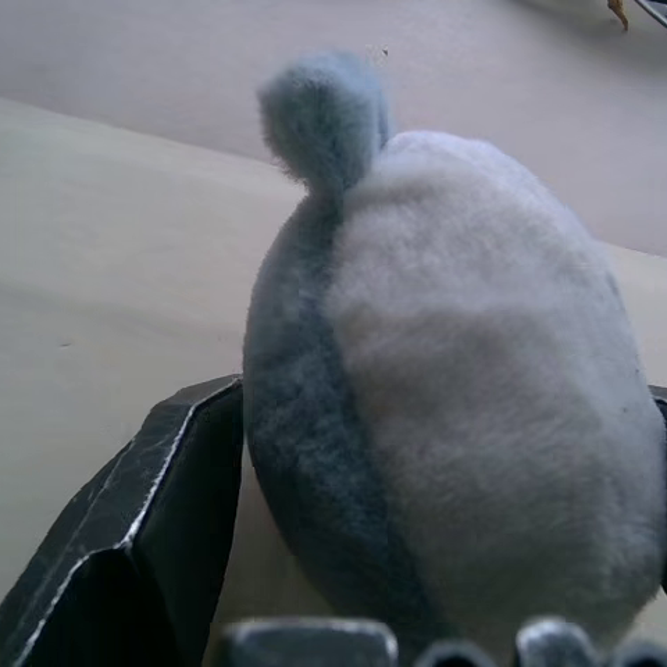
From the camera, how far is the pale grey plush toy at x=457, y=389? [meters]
I'd estimate 0.068 m.
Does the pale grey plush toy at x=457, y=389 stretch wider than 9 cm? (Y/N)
N
